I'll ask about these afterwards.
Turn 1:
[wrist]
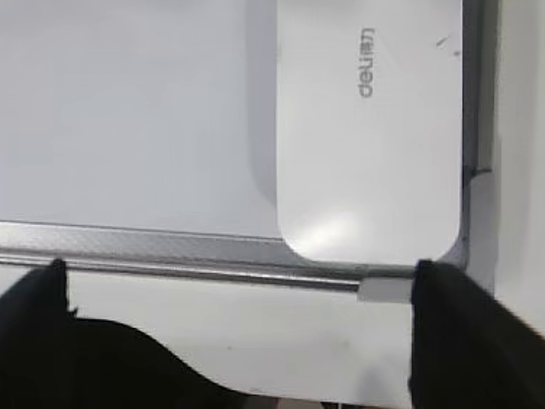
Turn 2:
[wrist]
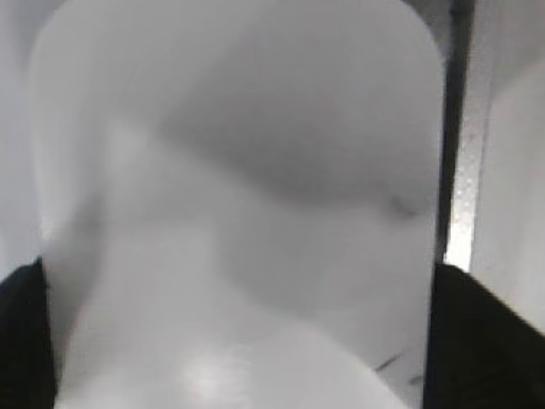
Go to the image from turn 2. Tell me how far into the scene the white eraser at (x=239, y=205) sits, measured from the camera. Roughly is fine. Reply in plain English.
Close to 105 mm.
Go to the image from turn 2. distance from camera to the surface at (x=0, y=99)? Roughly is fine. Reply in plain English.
I'd estimate 132 mm.
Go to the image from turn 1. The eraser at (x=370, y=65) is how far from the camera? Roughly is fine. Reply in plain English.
The depth is 236 mm.
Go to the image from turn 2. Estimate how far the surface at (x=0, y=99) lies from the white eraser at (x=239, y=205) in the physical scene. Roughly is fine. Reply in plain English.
roughly 57 mm
